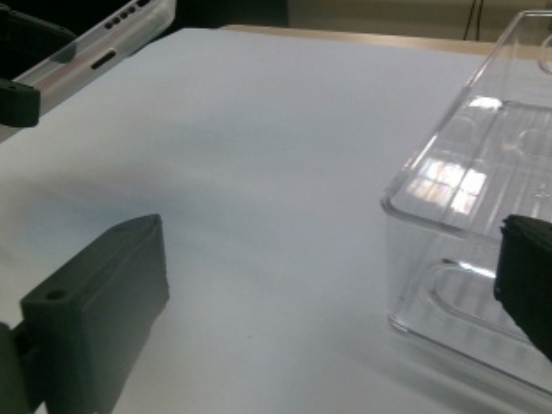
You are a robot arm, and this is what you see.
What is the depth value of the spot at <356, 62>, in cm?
44 centimetres
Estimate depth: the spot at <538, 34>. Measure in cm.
28 centimetres
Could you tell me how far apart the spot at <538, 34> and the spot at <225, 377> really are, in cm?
32 centimetres
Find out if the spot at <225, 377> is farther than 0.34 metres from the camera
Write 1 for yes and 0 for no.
0
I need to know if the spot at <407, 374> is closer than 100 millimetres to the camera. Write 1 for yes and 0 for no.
0
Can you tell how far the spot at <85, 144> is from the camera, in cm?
39 centimetres
